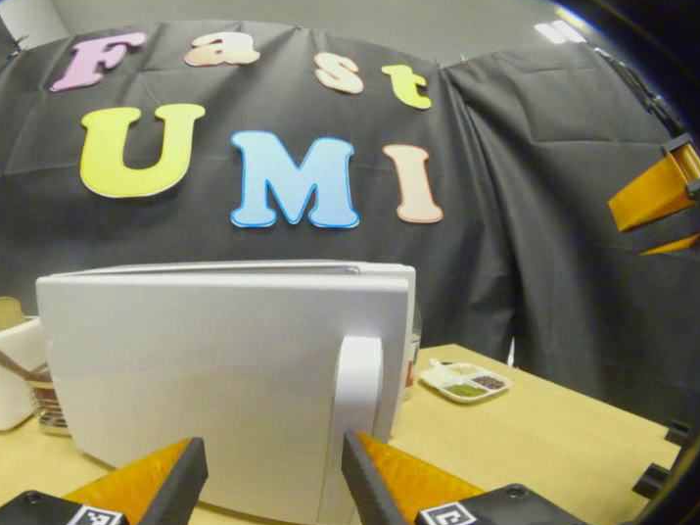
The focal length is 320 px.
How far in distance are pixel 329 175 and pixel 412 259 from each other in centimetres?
38.6

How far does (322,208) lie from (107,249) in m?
0.59

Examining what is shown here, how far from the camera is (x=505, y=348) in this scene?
1106 millimetres

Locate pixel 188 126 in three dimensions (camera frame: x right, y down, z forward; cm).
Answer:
(-41.4, -45.1, 71.6)

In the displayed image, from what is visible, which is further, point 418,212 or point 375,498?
point 418,212

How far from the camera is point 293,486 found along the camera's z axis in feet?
0.57

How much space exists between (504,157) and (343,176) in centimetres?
72.3

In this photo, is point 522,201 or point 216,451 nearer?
point 216,451

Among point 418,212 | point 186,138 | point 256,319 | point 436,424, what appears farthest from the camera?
point 418,212

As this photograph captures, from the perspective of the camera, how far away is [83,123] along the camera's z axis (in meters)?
0.55

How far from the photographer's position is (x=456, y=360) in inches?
31.37

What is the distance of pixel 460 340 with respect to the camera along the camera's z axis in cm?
105.4

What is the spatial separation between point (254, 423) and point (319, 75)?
1190mm

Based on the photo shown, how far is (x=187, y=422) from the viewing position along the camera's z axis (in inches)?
7.09

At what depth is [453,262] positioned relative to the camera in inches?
41.85

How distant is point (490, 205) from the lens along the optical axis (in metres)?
1.15

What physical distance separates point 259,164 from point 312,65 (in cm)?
56.2

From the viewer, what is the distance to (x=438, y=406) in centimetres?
52.3

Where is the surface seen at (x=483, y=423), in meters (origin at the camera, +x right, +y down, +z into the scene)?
(0.253, 0.296, 0.444)

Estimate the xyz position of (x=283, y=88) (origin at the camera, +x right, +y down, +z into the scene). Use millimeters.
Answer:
(-173, -664, 879)

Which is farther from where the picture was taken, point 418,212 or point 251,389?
point 418,212

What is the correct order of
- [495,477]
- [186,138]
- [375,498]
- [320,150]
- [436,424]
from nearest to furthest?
[375,498]
[495,477]
[436,424]
[186,138]
[320,150]

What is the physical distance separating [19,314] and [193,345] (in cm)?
50.2
